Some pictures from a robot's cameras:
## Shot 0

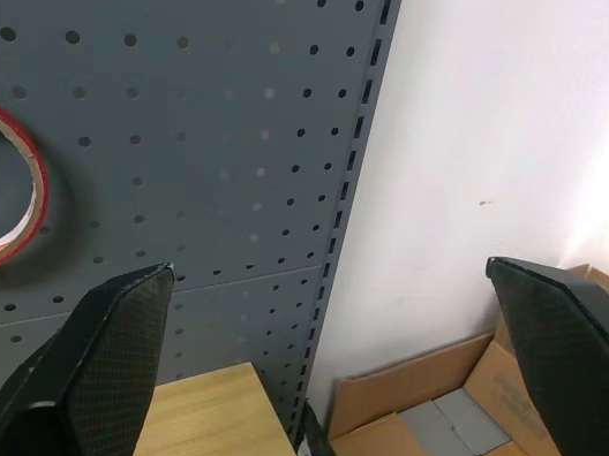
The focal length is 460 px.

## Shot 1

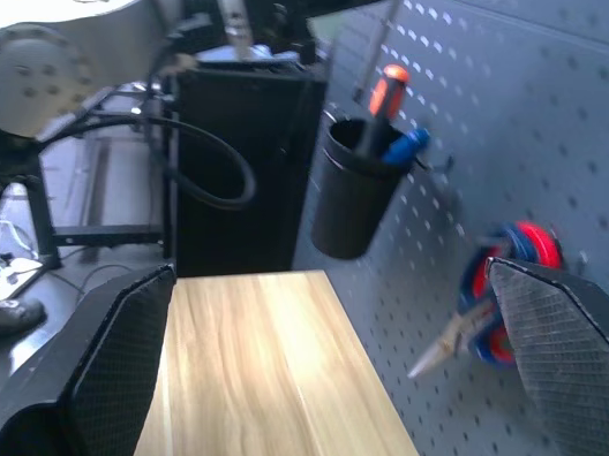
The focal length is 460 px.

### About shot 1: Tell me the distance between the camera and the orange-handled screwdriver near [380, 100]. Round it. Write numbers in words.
Thirty-nine centimetres

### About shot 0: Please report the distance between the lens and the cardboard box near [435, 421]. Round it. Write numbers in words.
Eighty centimetres

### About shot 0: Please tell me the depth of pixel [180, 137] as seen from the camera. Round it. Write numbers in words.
Twenty-four centimetres

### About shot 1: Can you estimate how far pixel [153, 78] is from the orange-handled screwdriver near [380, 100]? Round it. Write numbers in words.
Twenty-one centimetres

